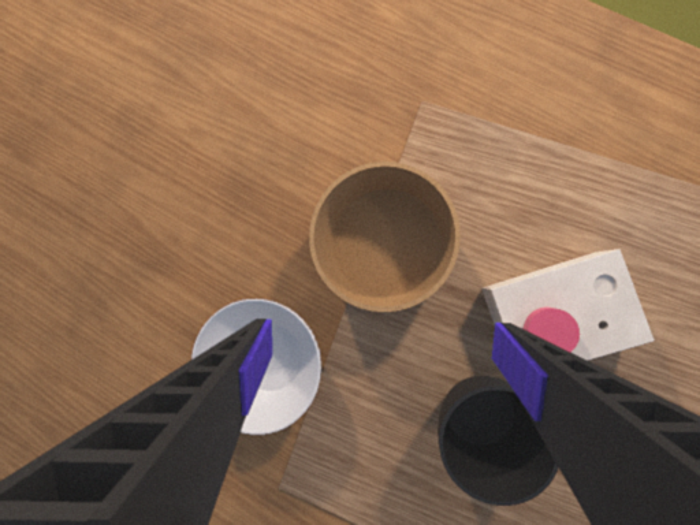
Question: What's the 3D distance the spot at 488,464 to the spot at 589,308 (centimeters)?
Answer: 14.5 cm

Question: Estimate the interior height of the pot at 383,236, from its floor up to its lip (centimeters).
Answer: 5.6 cm

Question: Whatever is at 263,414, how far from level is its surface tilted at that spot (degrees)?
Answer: 56°

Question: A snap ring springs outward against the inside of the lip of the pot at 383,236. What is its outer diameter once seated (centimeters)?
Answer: 10.7 cm

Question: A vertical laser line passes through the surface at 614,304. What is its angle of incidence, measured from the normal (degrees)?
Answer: 1°

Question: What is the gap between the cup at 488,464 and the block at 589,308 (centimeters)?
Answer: 0.7 cm

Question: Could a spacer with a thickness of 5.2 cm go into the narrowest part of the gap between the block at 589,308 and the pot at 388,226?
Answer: No

